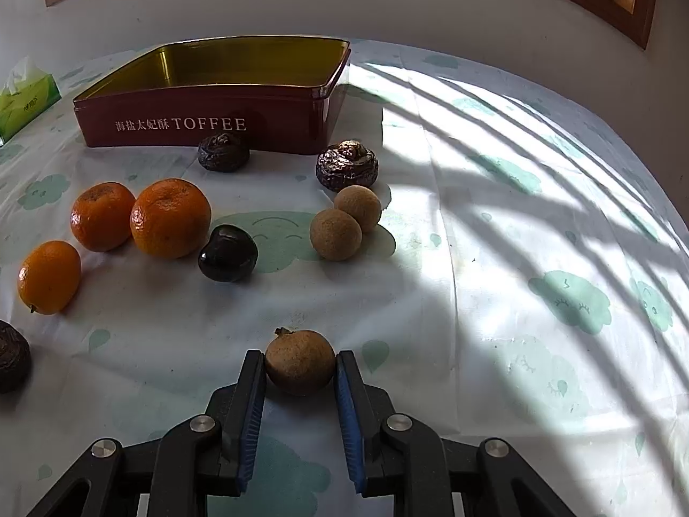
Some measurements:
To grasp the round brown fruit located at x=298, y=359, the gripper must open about 2.5 cm.
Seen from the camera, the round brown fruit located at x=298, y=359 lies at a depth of 10.9 cm.
